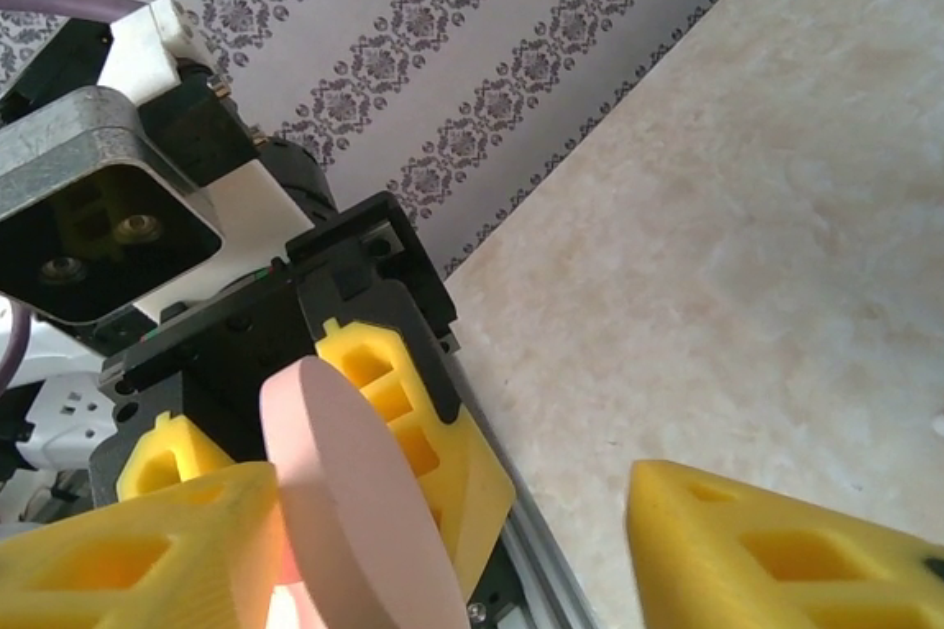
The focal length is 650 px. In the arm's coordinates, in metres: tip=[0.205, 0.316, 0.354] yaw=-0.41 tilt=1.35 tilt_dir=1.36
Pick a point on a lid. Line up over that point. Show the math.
Lid: pixel (358, 521)
Spot straight below the gripper: below the picture
Error right in the picture ≈ -0.010 m
Error up in the picture ≈ -0.004 m
Picture right, in the arm's axes = (cos(yaw), sin(yaw)) = (cos(-0.41), sin(-0.41)) = (0.917, -0.399)
Picture up, in the arm's axes = (-sin(yaw), cos(yaw)) = (0.399, 0.917)
Move = error right × picture right + error up × picture up = -0.010 × (0.917, -0.399) + (-0.004) × (0.399, 0.917) = (-0.011, 0.000) m
Target = tip + move = (0.205, 0.316) + (-0.011, 0.000) = (0.194, 0.316) m
Length of the move = √((-0.011)² + 0.000²) = 0.011 m
Lined up already (within 0.02 m)? 0.011 < 0.02, so yes
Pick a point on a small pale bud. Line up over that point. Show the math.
Small pale bud: pixel (941, 426)
Spot straight below the gripper: below the picture
Error right in the picture ≈ 0.061 m
Error up in the picture ≈ 0.144 m
Picture right, in the arm's axes = (cos(yaw), sin(yaw)) = (cos(-0.41), sin(-0.41)) = (0.917, -0.399)
Picture up, in the arm's axes = (-sin(yaw), cos(yaw)) = (0.399, 0.917)
Move = error right × picture right + error up × picture up = 0.061 × (0.917, -0.399) + 0.144 × (0.399, 0.917) = (0.113, 0.108) m
Target = tip + move = (0.205, 0.316) + (0.113, 0.108) = (0.318, 0.424) m
Length of the move = √(0.113² + 0.108²) = 0.156 m
Lined up already (within 0.02 m)? 0.156 ≥ 0.02, so no
